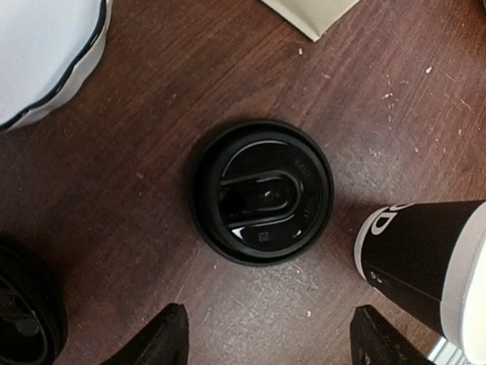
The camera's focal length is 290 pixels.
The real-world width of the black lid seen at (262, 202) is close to nine centimetres.
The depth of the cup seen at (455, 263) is ten centimetres.
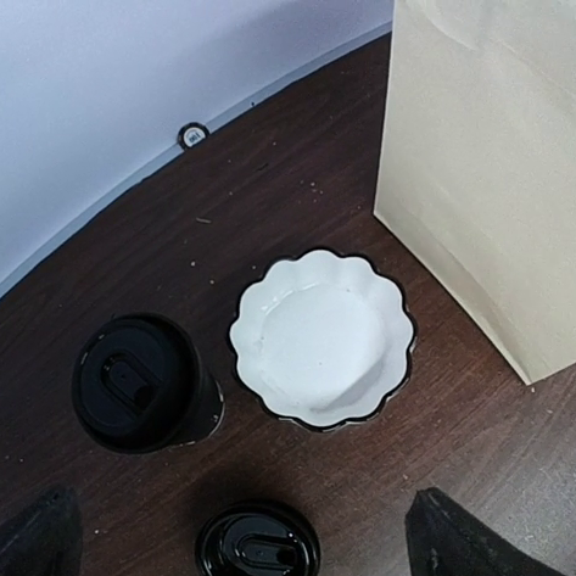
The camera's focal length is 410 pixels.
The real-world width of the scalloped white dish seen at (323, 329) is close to thirteen centimetres.
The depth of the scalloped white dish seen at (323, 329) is thirty-three centimetres.
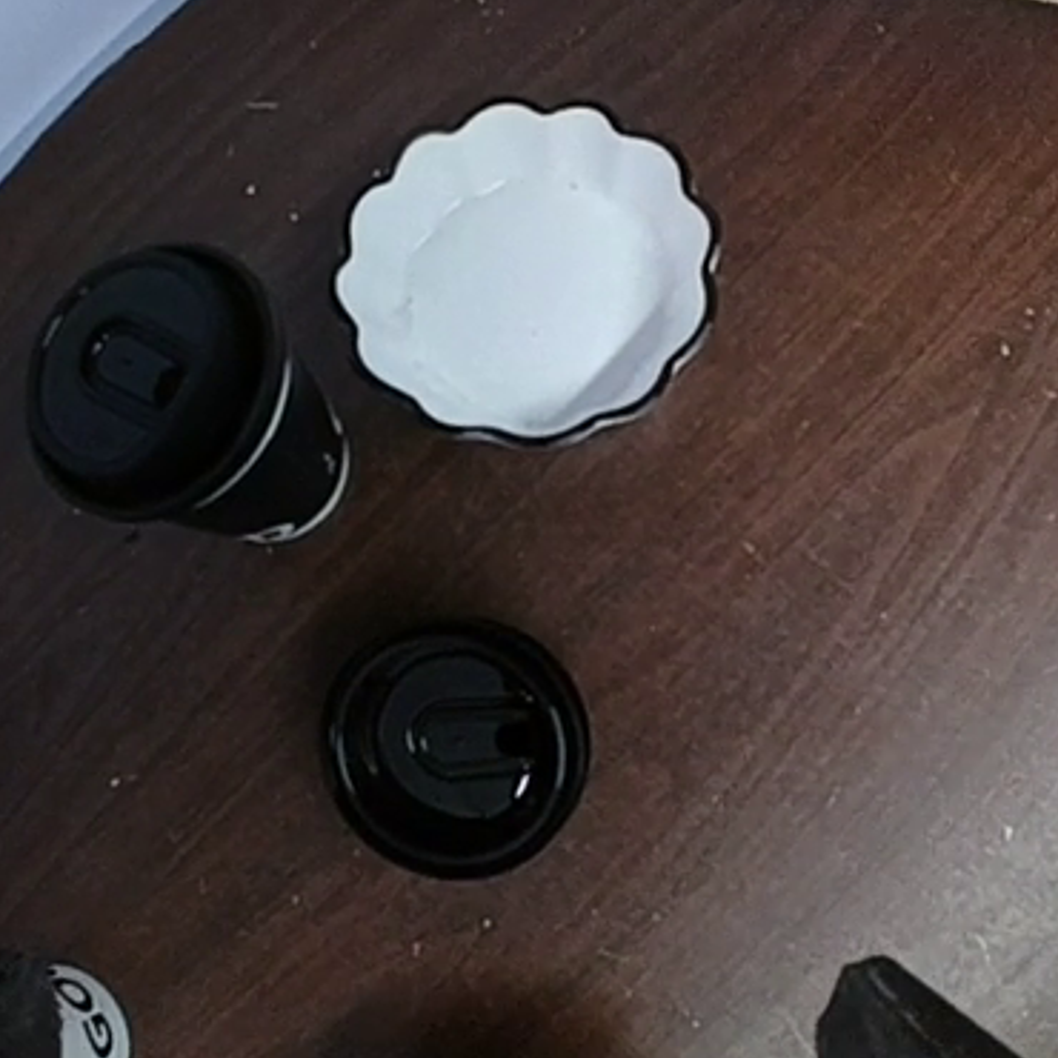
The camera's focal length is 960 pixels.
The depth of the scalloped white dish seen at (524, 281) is thirty-seven centimetres.
